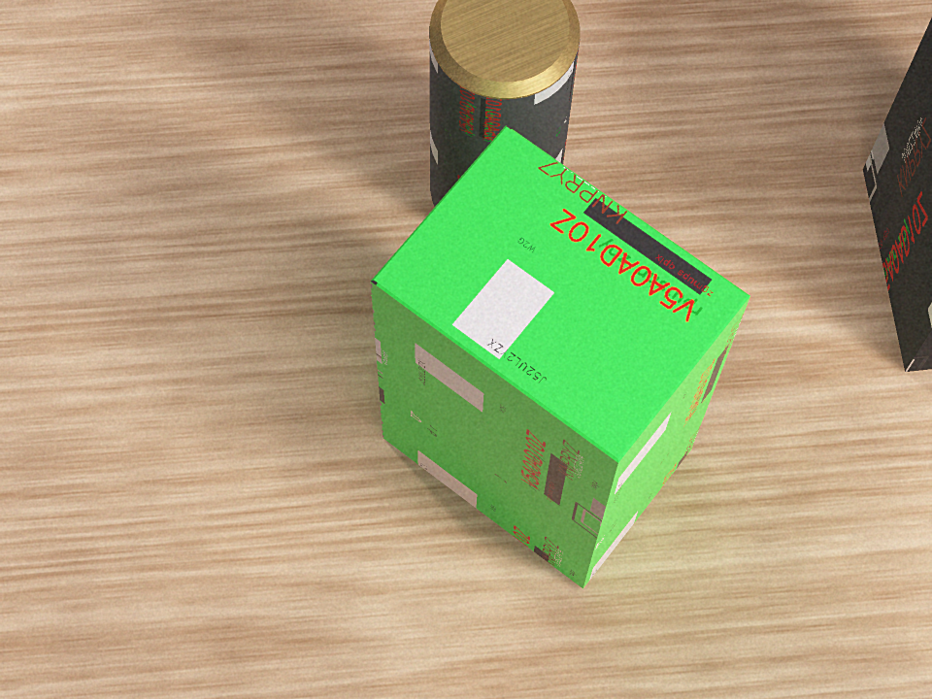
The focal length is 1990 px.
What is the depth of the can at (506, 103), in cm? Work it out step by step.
Actual size ~ 5.1 cm
Edge pixels: (430, 103), (571, 103)
Size in pixels = 571 - 430 = 141 px
Distance = focal length * actual size / size in pixels = 1990 * 5.1 / 141 = 72.0 cm
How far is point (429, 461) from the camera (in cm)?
76.2
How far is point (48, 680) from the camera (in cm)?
74.6
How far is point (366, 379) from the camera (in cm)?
79.0
